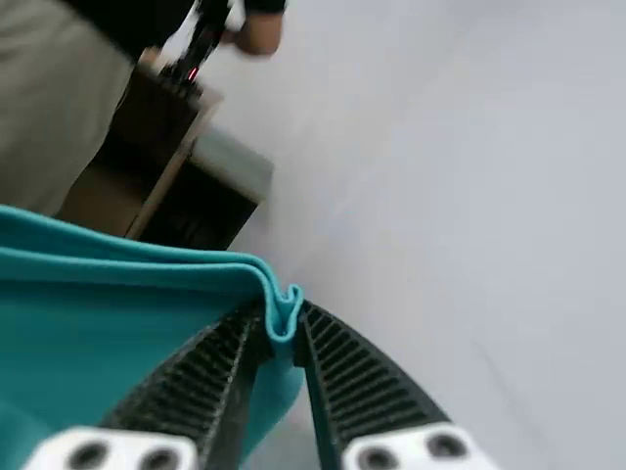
Q1. what is distance between pixel (117, 22) and pixel (366, 224)
(in centimetres)
A1. 63.7

Q2. What distance separates pixel (115, 218) from the camera (centimetres)?
A2. 102.2

Q3. Distance of pixel (431, 259) from the lens (centimetres)?
A3. 78.0

Q4. Please tell me the depth of pixel (117, 22) as seen from the camera. (in centimetres)
A4. 69.3

Q5. Find the distance between pixel (542, 211) and the camera. (in centimetres)
A5. 63.1

